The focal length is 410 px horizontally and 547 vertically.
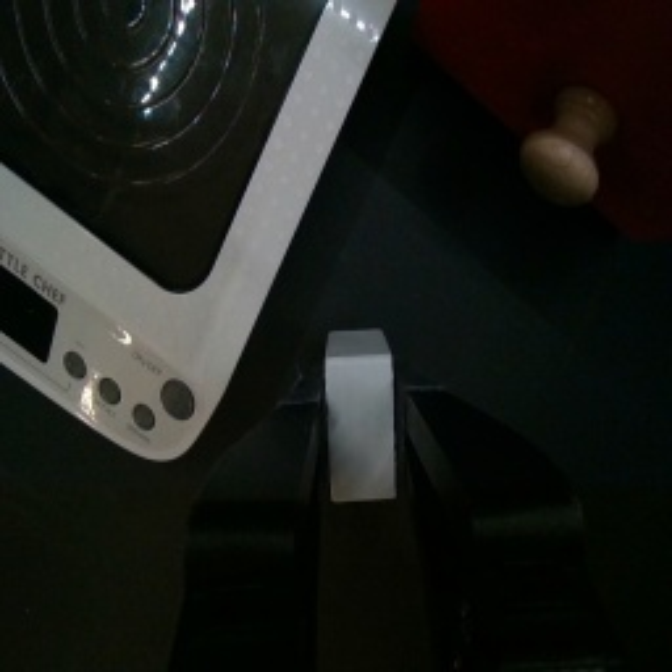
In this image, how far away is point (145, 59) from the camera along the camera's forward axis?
0.15 meters

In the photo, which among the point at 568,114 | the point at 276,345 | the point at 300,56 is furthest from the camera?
the point at 276,345

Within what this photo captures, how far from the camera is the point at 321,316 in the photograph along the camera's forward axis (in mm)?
185

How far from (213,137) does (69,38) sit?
2.36 inches

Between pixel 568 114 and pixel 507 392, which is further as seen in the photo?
pixel 507 392

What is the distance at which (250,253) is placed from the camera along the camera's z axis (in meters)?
0.15

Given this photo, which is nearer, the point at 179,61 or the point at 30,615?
the point at 179,61

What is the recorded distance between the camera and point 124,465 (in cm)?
19.1

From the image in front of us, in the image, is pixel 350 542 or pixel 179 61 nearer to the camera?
pixel 179 61

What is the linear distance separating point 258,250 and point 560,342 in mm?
139

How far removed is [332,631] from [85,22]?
221 millimetres

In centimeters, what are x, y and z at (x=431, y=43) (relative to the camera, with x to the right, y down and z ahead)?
(3.5, -8.2, 15.4)

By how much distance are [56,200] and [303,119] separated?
0.10 m

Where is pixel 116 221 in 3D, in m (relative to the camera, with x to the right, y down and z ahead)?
(-0.085, -0.032, 0.158)

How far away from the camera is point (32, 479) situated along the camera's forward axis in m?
0.19

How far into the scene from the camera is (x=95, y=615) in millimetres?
197

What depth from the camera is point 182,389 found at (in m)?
0.16

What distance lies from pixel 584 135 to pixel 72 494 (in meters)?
0.23

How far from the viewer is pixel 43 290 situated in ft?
0.52

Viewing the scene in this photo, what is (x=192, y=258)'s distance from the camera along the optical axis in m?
0.16

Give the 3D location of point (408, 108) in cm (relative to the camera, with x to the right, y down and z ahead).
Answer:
(3.0, -7.3, 17.8)

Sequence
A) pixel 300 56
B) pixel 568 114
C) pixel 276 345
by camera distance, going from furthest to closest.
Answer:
pixel 276 345 > pixel 300 56 > pixel 568 114

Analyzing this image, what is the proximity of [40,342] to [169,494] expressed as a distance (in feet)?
0.24
